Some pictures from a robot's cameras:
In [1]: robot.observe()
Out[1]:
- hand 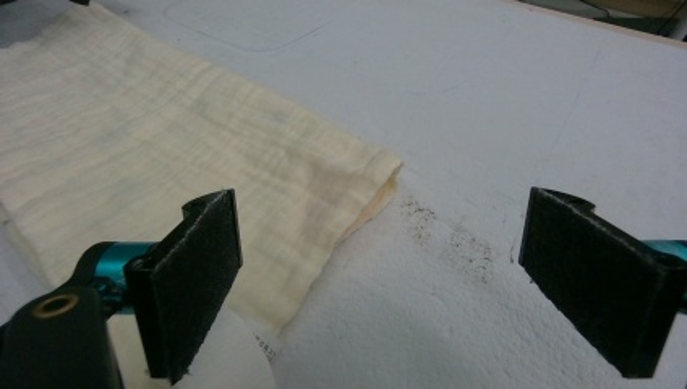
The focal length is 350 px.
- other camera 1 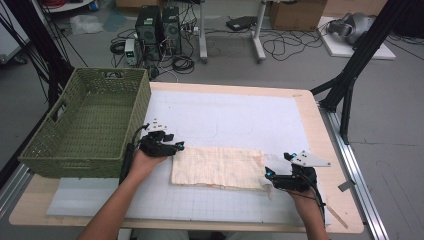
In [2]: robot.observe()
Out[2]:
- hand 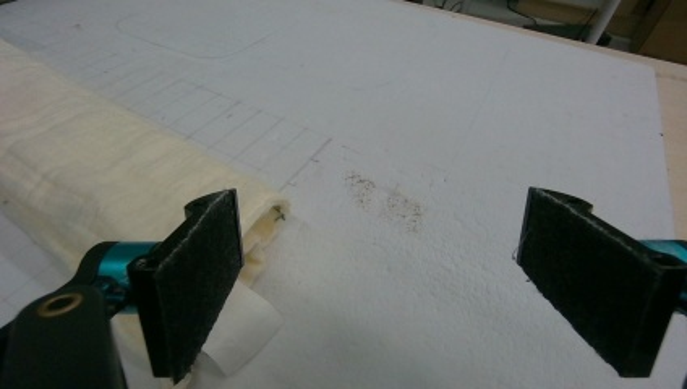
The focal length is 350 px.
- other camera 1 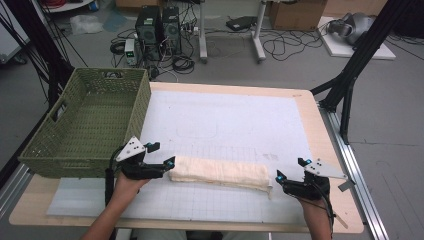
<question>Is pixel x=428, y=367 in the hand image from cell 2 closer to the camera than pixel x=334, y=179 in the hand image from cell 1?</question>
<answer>Yes.</answer>
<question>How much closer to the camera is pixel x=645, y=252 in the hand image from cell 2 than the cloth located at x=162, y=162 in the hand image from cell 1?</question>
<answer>0.126 m.</answer>
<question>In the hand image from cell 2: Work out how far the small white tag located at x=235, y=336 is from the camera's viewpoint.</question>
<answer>About 0.136 m.</answer>
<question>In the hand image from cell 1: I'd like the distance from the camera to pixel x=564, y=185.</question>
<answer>About 0.183 m.</answer>
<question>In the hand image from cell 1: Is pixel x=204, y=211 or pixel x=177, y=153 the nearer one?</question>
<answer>Pixel x=204, y=211.</answer>
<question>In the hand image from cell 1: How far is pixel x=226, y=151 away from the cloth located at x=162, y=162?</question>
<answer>About 0.034 m.</answer>
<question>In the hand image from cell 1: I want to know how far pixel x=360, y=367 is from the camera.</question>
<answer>About 0.123 m.</answer>
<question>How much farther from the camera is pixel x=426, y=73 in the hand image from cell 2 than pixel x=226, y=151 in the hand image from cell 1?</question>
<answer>0.098 m.</answer>
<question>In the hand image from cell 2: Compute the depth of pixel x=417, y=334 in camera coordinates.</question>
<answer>About 0.143 m.</answer>
